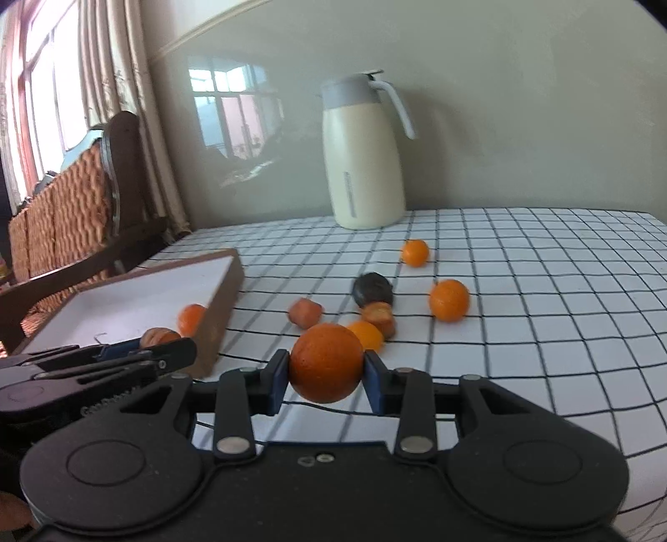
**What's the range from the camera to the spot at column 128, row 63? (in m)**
Approximately 0.592 m.

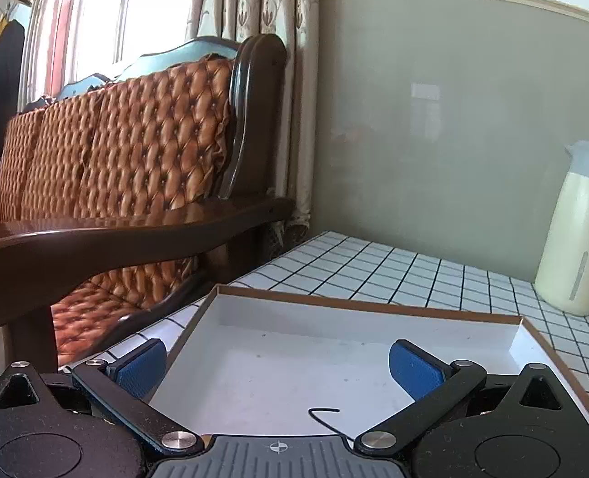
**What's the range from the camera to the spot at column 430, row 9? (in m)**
Approximately 0.532 m.

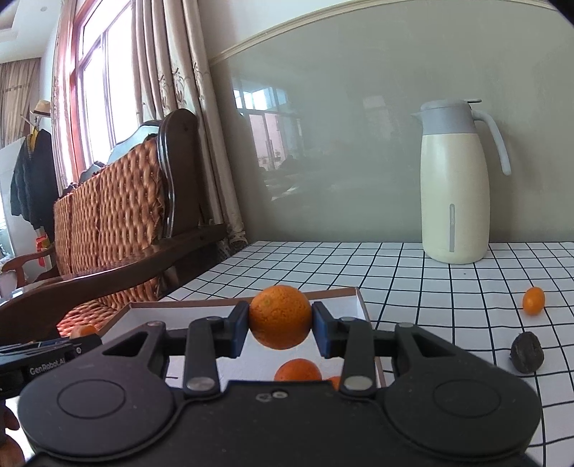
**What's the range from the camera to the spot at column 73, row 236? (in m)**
Approximately 1.099 m.

